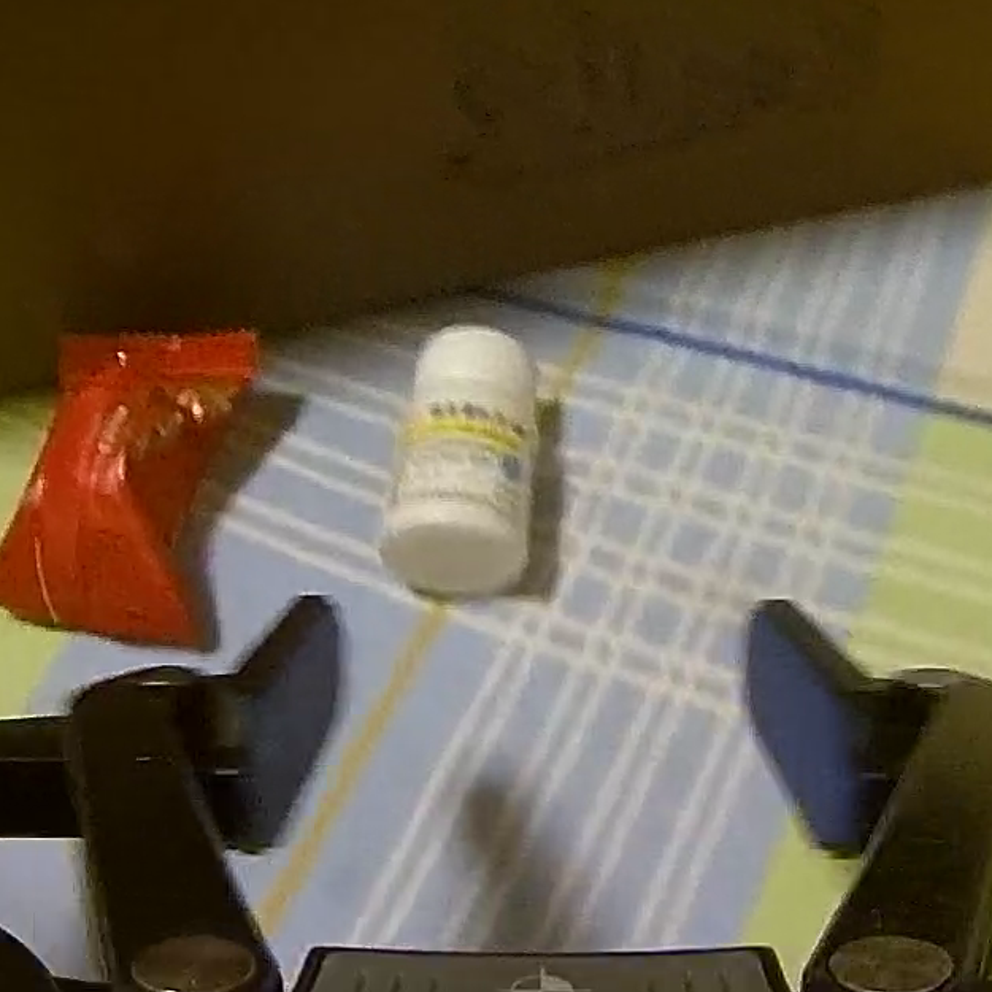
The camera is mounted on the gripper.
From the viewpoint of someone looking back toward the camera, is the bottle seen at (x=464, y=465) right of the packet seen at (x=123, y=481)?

No

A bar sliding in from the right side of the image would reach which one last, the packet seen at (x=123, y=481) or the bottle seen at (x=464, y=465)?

The packet

